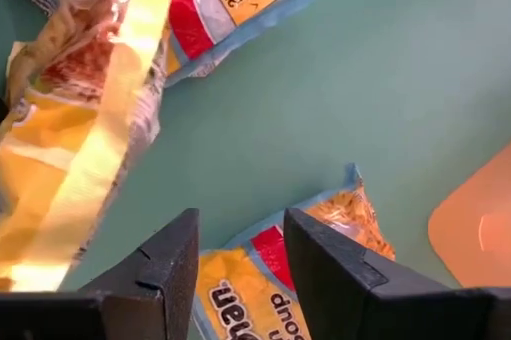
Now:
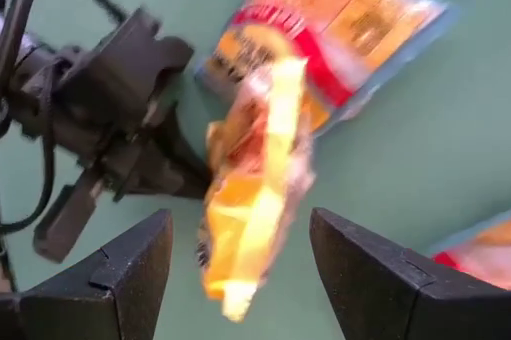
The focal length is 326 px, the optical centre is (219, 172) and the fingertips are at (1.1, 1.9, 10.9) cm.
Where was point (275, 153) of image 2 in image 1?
[124, 76]
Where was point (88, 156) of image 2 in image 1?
out of view
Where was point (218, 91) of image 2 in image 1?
out of view
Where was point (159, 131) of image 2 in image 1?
out of view
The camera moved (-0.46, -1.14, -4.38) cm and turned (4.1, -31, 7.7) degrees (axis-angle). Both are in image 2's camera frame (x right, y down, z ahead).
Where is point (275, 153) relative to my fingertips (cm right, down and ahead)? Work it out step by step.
In image 1: (124, 76)
Lens distortion: small
Corrected for the turn = (124, 76) rotated by (-4.1, 31, -7.7) degrees = (294, 104)
Shift in y = 104 - 153 = -49 px
Pixels from centre = 104 - 172 = -68 px
Depth = (focal length * move down - pixels from centre * move ahead) / shift = (326 * (-1.14) - (-68) * (-4.38)) / (-49) = (-371.64 - 297.84) / (-49) = -669.48 / (-49) = 13.7 cm
Right of the camera = (x - centre x) * depth / focal length = (275 - 219) * 13.7 / 326 = 2.4 cm
Down from the camera = (y - centre y) * depth / focal length = (153 - 172) * 13.7 / 326 = -0.8 cm
From the fingertips = (right, down, depth) - fingertips = (2.4, -0.8, 13.7) - (1.1, 1.9, 10.9) = (1.3, -2.7, 2.8) cm
Would closing now pinch that exact spot? no
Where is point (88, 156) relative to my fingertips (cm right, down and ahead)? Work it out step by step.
In image 1: out of view, so can't triangulate
Depth by eye ≈ 21.2 cm
Right of the camera = (x - centre x) * depth / focal length = (88 - 219) * 21.2 / 326 = -8.5 cm
Down from the camera = (y - centre y) * depth / focal length = (156 - 172) * 21.2 / 326 = -1.0 cm
From the fingertips = (right, down, depth) - fingertips = (-8.5, -1.0, 21.2) - (1.1, 1.9, 10.9) = (-9.6, -2.9, 10.3) cm
Would closing now pinch that exact spot? no
